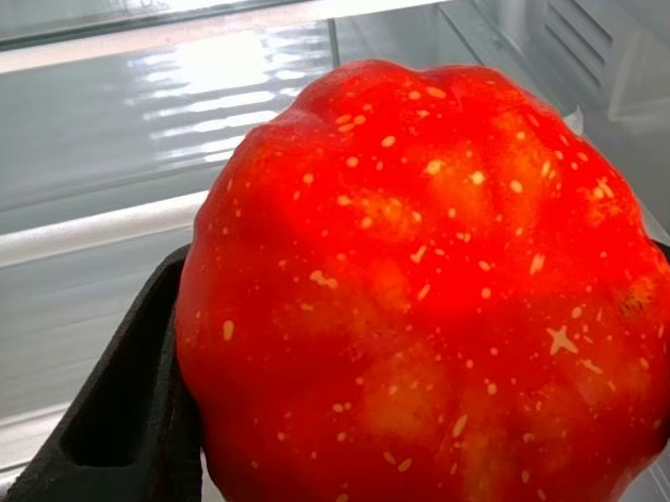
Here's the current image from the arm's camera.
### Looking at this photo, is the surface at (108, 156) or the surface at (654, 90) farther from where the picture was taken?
surface at (108, 156)

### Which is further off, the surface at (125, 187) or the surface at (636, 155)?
surface at (125, 187)

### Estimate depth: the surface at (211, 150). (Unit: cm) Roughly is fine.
39

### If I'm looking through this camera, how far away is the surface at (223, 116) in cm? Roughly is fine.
40

